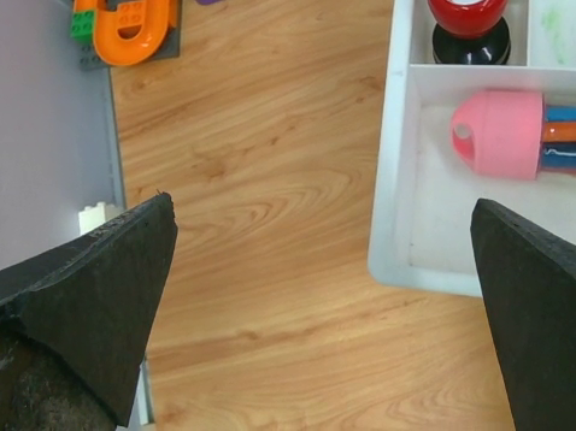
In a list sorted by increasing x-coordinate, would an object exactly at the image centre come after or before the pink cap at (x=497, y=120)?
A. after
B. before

B

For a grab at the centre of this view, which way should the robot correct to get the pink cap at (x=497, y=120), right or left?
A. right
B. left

A

